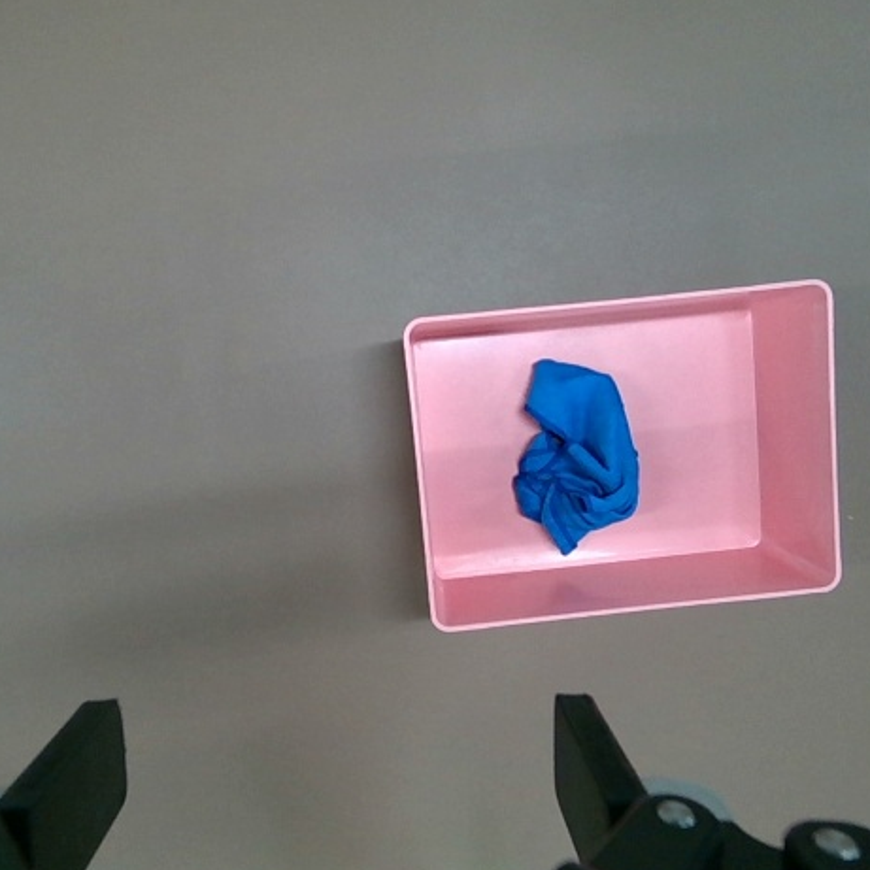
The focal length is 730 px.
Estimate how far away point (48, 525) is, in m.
0.649
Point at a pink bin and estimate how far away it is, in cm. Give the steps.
Location: (629, 597)
Endpoints: (417, 476), (835, 436)
Apparent span = sqrt((835 - 417)**2 + (476 - 436)**2) = 420 px
True span ~ 33.0 cm
Depth = focal length * true span / apparent span = 730 * 33.0 / 420 = 57.4 cm
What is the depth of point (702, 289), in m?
0.628
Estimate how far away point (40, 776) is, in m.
0.119
